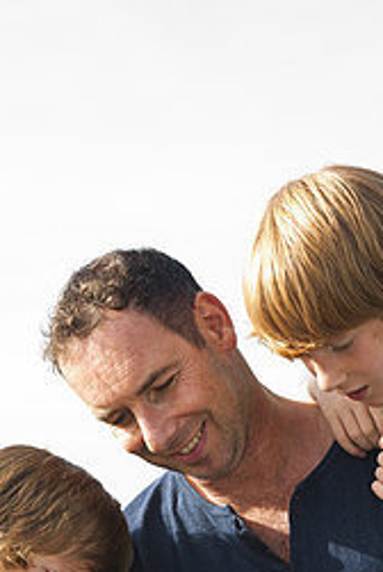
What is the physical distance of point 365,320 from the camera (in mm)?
2901

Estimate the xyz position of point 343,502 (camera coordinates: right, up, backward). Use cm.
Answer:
(32, -45, -287)

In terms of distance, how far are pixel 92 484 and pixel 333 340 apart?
590mm

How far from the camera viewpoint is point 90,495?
285 centimetres

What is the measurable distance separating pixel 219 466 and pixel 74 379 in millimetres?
358

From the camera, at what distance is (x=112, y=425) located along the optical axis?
2948 mm

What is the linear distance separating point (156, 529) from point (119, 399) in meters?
0.34

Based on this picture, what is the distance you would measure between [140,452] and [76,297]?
359 millimetres

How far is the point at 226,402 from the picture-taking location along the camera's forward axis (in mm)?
2949

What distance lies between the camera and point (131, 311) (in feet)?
9.56

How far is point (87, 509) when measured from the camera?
2808mm

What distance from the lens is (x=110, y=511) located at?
2.85 m

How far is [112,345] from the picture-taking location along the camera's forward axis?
9.45 ft

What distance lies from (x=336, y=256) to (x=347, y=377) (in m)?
0.26

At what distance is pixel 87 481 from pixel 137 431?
0.49 ft

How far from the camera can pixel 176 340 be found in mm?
2933

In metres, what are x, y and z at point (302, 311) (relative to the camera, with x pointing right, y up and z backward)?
(0.23, -0.05, -2.89)

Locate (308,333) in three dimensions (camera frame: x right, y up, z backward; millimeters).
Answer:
(246, -101, -2917)
